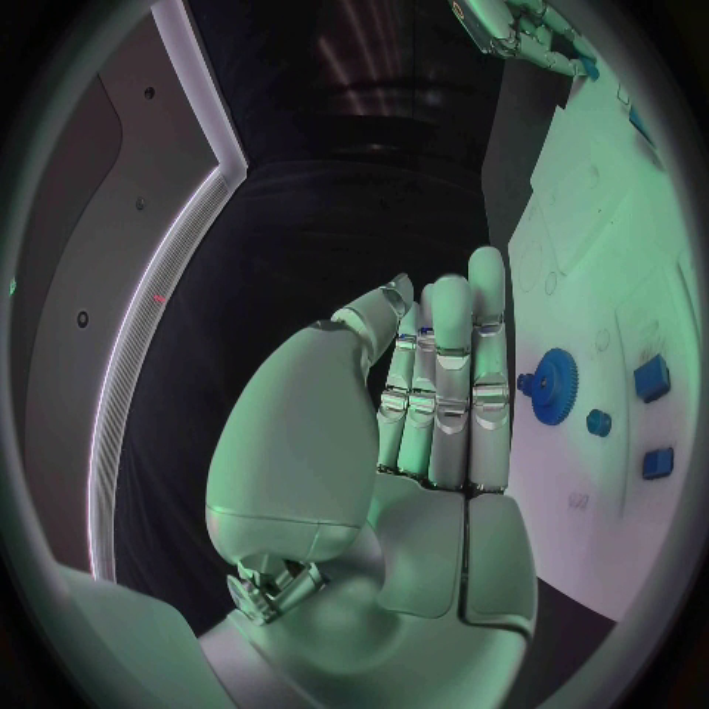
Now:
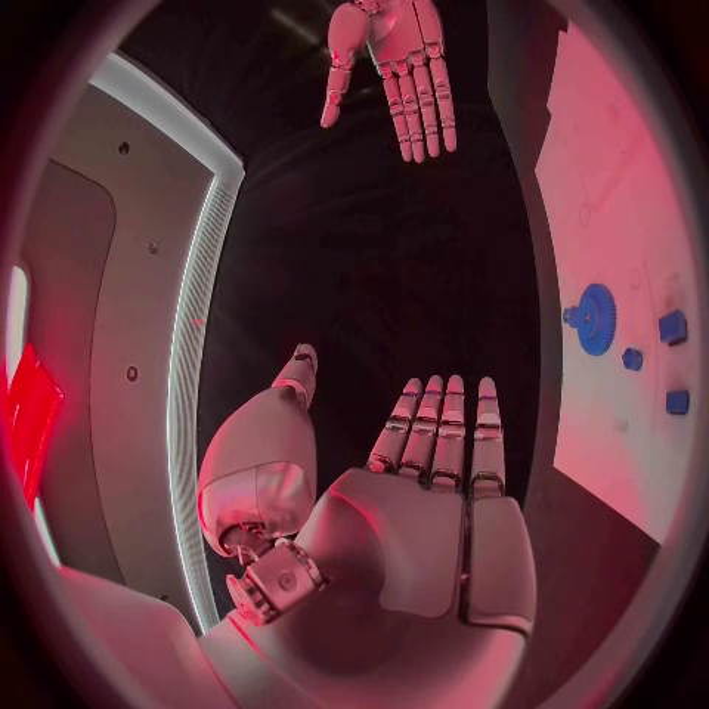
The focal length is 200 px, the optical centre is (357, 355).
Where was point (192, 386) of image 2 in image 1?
[136, 361]
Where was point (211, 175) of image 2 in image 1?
[216, 163]
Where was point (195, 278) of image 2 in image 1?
[169, 254]
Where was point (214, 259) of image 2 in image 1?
[193, 244]
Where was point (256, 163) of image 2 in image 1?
[259, 172]
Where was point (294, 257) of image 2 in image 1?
[266, 273]
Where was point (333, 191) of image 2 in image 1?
[319, 224]
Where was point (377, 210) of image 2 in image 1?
[354, 255]
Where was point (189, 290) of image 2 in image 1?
[160, 263]
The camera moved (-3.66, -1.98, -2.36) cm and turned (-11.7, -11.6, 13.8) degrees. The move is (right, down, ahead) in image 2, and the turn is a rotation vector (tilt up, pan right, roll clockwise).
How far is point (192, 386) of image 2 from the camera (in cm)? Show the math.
Match in image 1: (136, 361)
Lens distortion: too large to triangulate
Depth ≈ 107.7 cm
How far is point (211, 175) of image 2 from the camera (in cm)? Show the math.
Match in image 1: (216, 163)
Lens distortion: too large to triangulate
Depth ≈ 106.0 cm
